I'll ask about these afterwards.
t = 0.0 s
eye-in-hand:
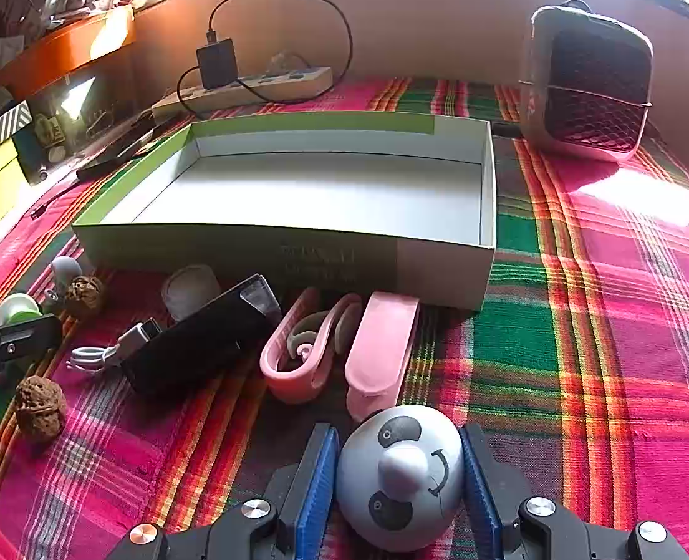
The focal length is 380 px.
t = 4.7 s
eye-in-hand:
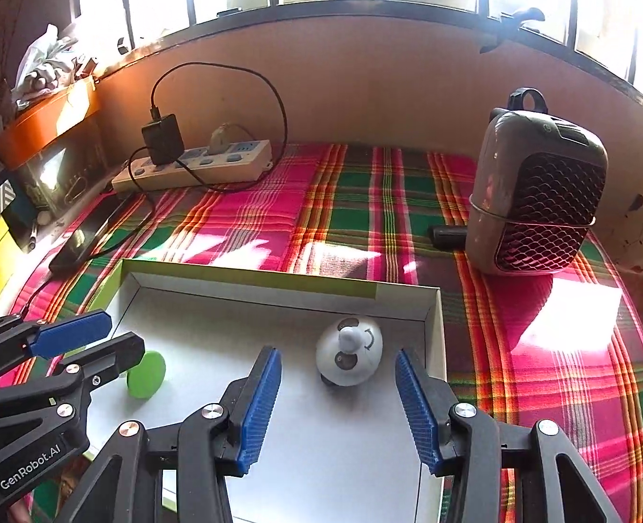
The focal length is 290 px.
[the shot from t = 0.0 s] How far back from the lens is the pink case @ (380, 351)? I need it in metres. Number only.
0.120

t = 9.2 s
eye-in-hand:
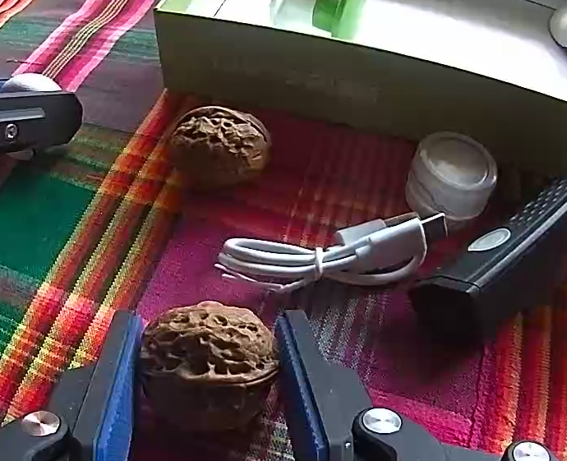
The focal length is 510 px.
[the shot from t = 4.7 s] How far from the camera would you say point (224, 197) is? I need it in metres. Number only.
0.318

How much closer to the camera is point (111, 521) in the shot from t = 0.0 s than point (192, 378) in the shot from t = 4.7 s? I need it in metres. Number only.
0.062

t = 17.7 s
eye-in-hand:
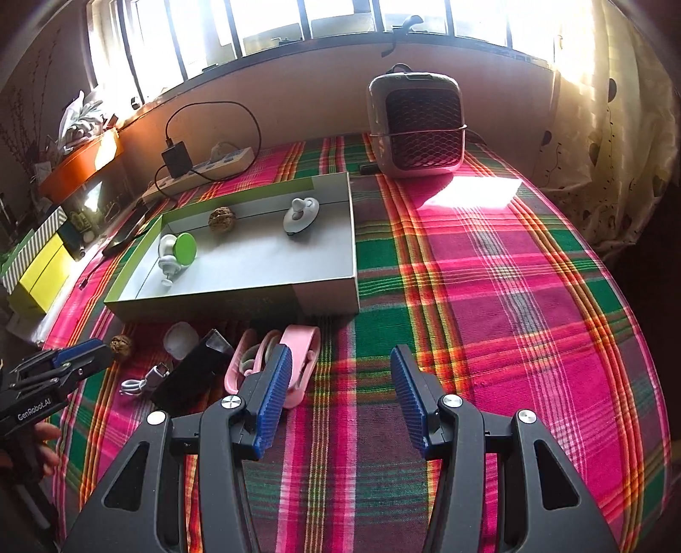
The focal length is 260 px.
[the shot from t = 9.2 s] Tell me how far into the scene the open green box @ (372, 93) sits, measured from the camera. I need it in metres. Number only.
0.163

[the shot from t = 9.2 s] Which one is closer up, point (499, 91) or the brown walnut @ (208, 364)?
brown walnut @ (208, 364)

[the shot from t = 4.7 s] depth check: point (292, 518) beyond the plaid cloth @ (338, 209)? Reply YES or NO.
NO.

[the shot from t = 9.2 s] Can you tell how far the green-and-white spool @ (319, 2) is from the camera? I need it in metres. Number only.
0.181

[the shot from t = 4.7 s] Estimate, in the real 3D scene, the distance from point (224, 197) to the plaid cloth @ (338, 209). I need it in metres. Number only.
0.133

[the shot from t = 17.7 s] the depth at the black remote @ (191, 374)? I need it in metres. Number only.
0.134

